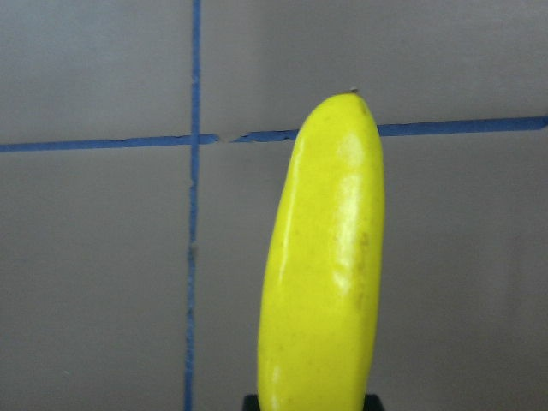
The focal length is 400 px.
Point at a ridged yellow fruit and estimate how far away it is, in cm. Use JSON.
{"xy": [322, 276], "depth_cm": 12.2}
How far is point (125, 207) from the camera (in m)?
0.435
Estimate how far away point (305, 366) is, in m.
0.118
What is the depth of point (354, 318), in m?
0.118
